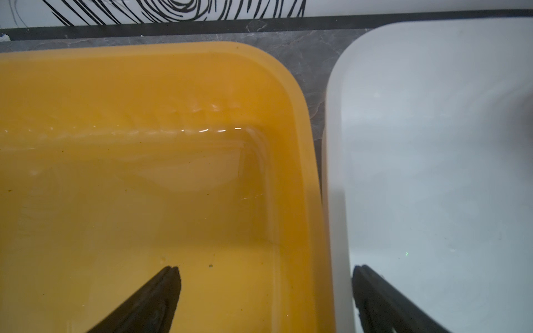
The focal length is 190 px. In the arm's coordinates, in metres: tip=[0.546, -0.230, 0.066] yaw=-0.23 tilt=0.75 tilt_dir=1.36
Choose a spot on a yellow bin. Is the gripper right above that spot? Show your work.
Yellow bin: pixel (158, 167)
Where the gripper would land: (265, 256)
Offset right in the picture ≈ -0.095 m
Offset up in the picture ≈ 0.068 m
Picture right, in the arm's axes = (cos(yaw), sin(yaw)) = (cos(-0.23), sin(-0.23)) = (0.974, -0.228)
Picture up, in the arm's axes = (-sin(yaw), cos(yaw)) = (0.228, 0.974)
Move = offset right × picture right + offset up × picture up = -0.095 × (0.974, -0.228) + 0.068 × (0.228, 0.974) = (-0.077, 0.088) m
Target = tip + move = (0.546, -0.230) + (-0.077, 0.088) = (0.469, -0.142) m
Length of the move = √((-0.077)² + 0.088²) = 0.117 m
Lined up (within 0.02 m)? 0.117 ≥ 0.02, so no
